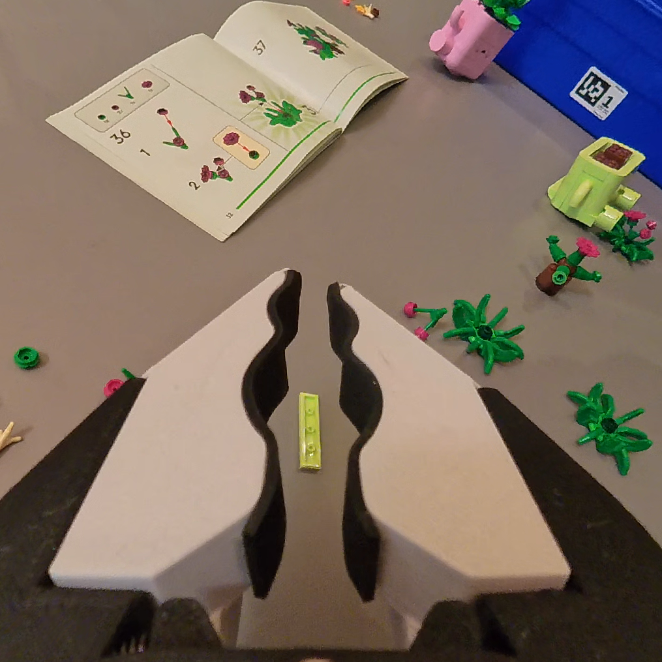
which one is more distant the single open booklet at (x=226, y=115) or the point at (x=108, y=608)
the single open booklet at (x=226, y=115)
which one is more distant the point at (x=262, y=400) or the point at (x=148, y=635)
the point at (x=262, y=400)
which one is more distant the point at (x=58, y=43) or the point at (x=81, y=585)
the point at (x=58, y=43)
which one is more distant the point at (x=655, y=236) or the point at (x=645, y=352)
the point at (x=655, y=236)
How far apart are the point at (x=655, y=236) and the single open booklet at (x=226, y=115) in real space, point to point?
356mm
Estimate how far the point at (x=108, y=608) lies from the point at (x=81, y=585) in the physical scene.
5mm
